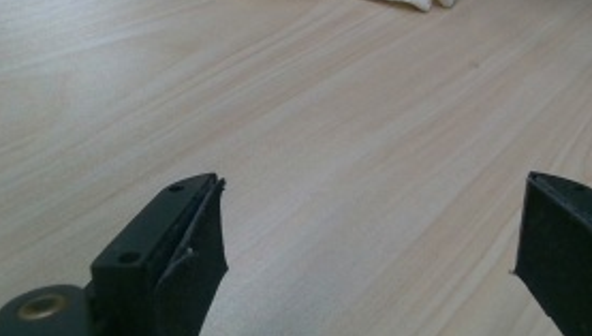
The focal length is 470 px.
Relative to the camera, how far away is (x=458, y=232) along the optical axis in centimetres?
18.1

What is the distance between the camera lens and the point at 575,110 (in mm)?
238

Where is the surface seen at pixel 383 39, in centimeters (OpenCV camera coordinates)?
(4.8, -6.9, 24.8)

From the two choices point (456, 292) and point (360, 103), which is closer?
point (456, 292)

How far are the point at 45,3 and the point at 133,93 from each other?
0.233 feet

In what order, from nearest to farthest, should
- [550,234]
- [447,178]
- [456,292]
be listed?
[550,234], [456,292], [447,178]

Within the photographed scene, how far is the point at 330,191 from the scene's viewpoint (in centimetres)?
18.4

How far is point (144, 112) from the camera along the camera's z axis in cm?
19.4

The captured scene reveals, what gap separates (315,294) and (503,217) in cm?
8.9

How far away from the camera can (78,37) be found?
0.702 feet

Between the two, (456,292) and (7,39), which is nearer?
(456,292)

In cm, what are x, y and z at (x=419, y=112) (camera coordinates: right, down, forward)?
(6.0, -2.6, 21.9)

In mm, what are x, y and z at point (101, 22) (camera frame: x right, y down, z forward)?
(-90, -67, 222)

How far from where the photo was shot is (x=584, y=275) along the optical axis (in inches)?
2.92

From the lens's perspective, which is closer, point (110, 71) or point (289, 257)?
point (289, 257)

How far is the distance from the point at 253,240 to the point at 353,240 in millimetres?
37

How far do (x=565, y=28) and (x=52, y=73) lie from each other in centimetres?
29.1

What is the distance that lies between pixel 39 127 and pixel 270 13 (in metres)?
0.12

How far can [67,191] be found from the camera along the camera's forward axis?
168mm

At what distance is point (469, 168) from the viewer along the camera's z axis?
202 mm

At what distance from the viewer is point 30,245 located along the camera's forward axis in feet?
0.51

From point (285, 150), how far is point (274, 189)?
0.066 feet

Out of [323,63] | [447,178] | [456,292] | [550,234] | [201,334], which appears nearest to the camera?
[550,234]
